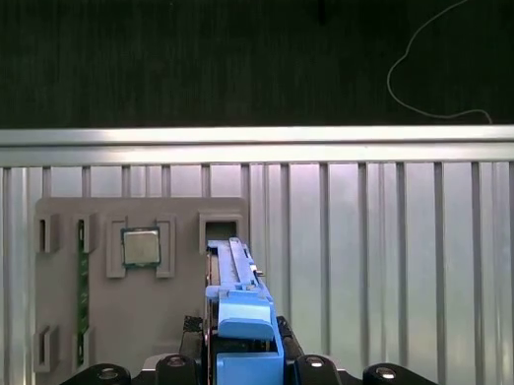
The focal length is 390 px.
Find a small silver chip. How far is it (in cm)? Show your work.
Pixel: (141, 242)
Edges: (140, 229), (142, 267)
Size in pixels = √((142 - 140)² + (267 - 229)²) = 38 px
True size ≈ 3.6 cm
Depth = focal length × true size / size in pixels = 390 × 3.6 / 38 = 36.9 cm
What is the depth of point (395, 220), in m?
0.396
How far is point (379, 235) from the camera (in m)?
0.395
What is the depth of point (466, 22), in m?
1.258
